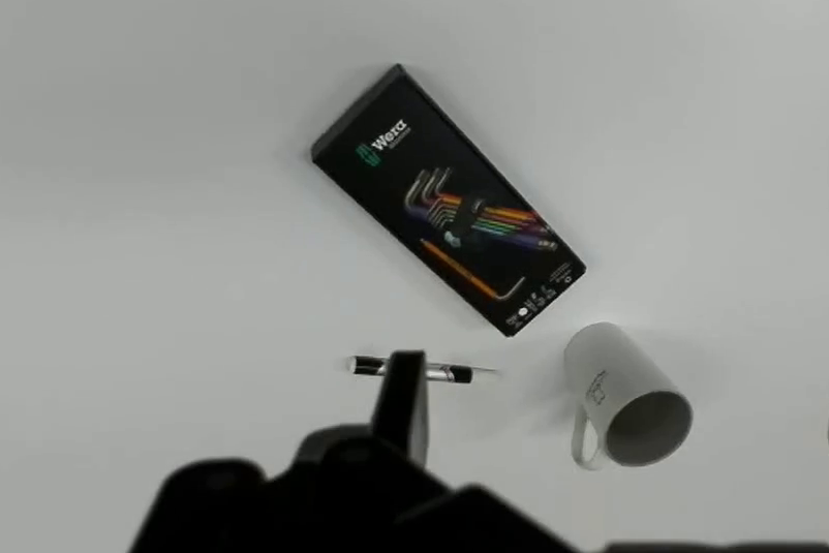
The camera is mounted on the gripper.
The range from the camera to the marker is 698 millimetres.
Width-wise, the black box seen at (x=394, y=152) comes in at 95 millimetres.
From the viewpoint of this photo, the black box seen at (x=394, y=152) is 583 millimetres away.
